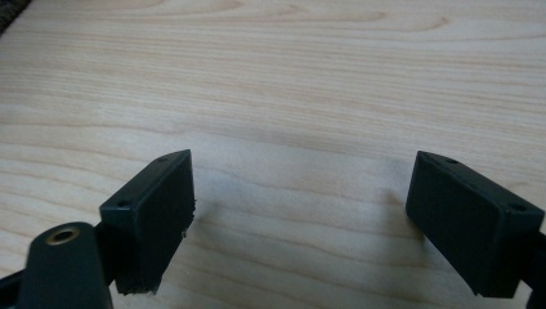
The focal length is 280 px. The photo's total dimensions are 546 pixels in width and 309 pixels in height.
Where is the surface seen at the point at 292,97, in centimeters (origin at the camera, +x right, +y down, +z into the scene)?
(1.0, -2.7, 13.1)

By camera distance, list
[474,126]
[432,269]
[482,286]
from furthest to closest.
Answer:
1. [474,126]
2. [432,269]
3. [482,286]

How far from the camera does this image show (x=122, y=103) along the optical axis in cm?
13.5

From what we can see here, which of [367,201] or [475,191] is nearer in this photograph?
[475,191]

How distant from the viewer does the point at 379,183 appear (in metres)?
0.109

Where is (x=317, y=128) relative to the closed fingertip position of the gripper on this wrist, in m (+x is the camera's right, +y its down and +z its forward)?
(0.011, -0.018, 0.010)

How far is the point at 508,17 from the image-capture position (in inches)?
5.90

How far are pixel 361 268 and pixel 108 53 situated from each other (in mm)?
164

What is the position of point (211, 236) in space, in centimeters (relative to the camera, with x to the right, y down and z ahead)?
(-2.2, 3.0, 10.2)

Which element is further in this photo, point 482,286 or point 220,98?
point 220,98

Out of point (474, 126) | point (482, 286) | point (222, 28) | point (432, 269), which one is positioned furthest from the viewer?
point (222, 28)

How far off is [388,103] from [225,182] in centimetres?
8.0

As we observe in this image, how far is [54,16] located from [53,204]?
132mm

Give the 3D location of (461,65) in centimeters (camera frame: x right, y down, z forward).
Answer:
(9.2, -4.3, 13.5)

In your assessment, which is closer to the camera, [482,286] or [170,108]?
[482,286]

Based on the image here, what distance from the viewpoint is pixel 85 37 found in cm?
16.1

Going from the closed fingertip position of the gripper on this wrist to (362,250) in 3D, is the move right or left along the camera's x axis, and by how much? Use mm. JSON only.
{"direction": "right", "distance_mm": 23}

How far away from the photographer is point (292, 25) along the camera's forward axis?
157 mm

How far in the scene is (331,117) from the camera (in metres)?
0.124

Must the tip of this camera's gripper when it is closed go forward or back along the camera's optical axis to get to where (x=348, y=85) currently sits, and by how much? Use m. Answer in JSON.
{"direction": "forward", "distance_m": 0.020}

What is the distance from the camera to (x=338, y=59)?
0.464 feet

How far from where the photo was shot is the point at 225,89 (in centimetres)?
13.6

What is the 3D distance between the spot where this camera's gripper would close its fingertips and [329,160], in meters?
0.015

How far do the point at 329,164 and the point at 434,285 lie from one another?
0.054 m

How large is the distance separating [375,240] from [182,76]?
11.6cm

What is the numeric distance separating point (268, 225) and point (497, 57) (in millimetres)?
138

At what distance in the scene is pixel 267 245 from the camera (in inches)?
3.93
